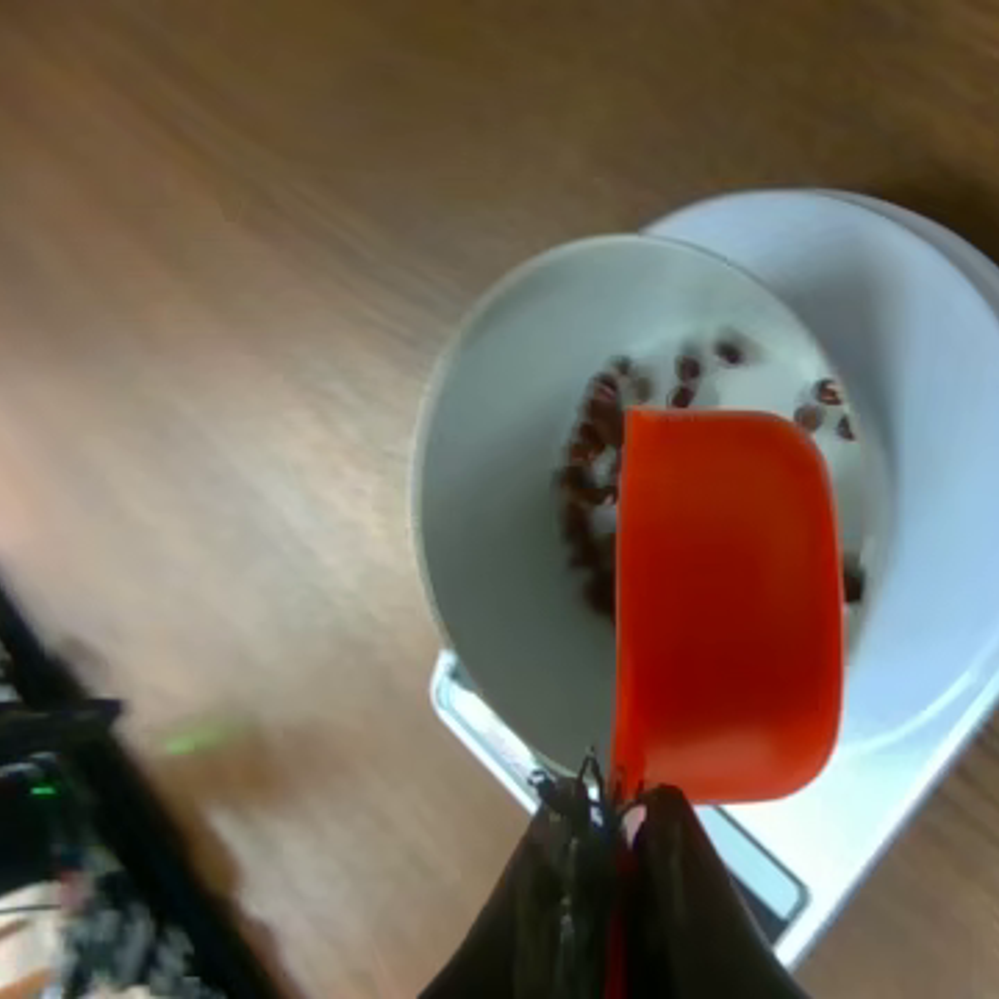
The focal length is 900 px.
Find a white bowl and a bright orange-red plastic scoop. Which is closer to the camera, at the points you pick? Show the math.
White bowl: pixel (617, 295), depth ≈ 21.7 cm
Bright orange-red plastic scoop: pixel (728, 564), depth ≈ 11.8 cm
Comparison: 11.8 < 21.7
Answer: bright orange-red plastic scoop
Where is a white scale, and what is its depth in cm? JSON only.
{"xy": [911, 309], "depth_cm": 20.1}
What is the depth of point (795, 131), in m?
0.254
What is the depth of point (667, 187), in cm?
27.8
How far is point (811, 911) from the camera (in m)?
0.248
